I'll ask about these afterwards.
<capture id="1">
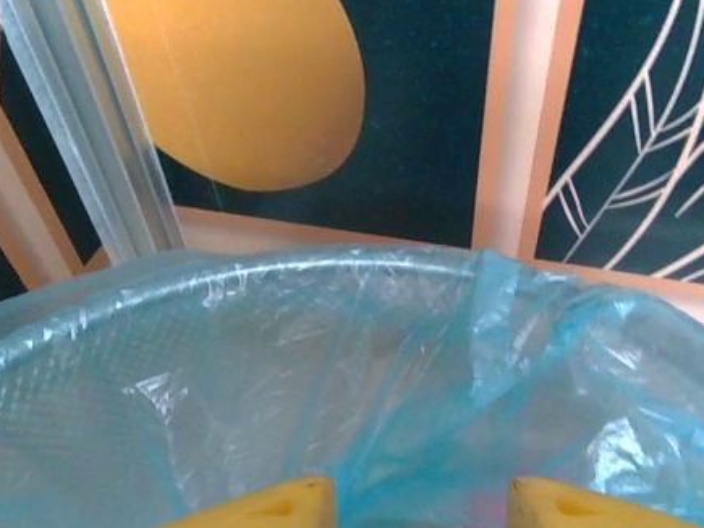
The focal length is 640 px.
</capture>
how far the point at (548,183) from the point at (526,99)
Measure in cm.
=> 5.7
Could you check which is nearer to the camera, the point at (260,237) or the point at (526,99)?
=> point at (526,99)
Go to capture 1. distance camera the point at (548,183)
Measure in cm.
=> 37.1
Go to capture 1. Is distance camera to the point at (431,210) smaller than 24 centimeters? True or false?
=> false
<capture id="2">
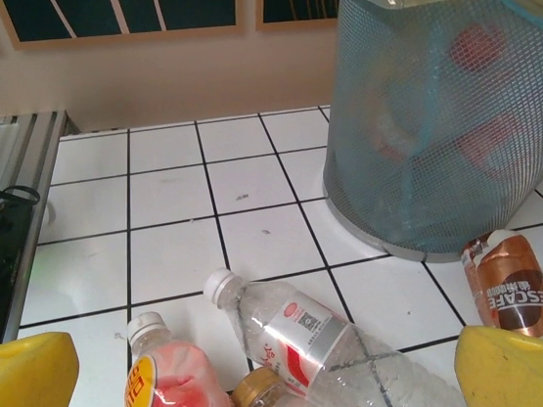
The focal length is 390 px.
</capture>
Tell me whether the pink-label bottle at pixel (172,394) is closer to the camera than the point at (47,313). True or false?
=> true
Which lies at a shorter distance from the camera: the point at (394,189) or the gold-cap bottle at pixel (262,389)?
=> gold-cap bottle at pixel (262,389)
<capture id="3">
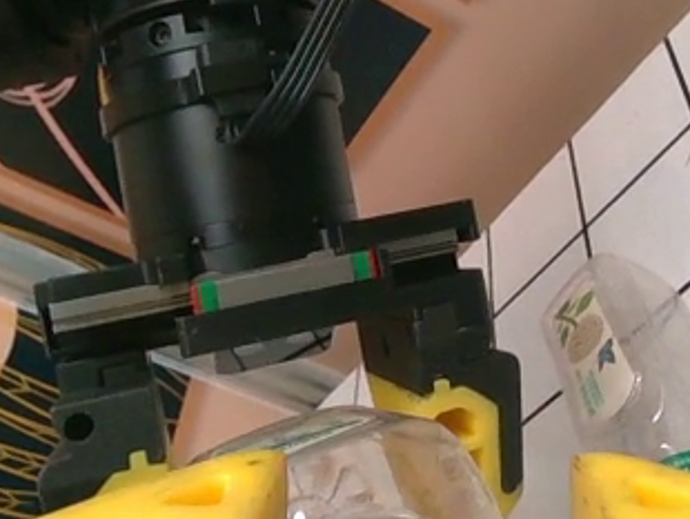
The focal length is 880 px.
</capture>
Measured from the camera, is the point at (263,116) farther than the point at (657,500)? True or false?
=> true
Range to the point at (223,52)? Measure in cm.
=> 19.5
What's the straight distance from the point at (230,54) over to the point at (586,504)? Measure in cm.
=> 13.7
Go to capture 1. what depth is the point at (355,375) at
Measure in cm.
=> 21.2
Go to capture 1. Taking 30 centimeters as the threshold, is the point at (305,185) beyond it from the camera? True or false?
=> true
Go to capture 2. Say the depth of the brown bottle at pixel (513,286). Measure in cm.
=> 32.6
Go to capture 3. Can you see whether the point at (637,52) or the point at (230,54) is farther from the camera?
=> point at (637,52)
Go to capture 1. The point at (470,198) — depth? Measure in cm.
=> 39.5
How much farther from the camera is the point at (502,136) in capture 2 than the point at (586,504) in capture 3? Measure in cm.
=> 21.1
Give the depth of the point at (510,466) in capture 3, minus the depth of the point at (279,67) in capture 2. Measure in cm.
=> -43.4
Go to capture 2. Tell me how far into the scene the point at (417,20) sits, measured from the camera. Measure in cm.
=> 26.3
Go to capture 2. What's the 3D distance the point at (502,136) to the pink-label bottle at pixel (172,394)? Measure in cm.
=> 30.1
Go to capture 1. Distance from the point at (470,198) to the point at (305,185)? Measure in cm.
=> 10.9
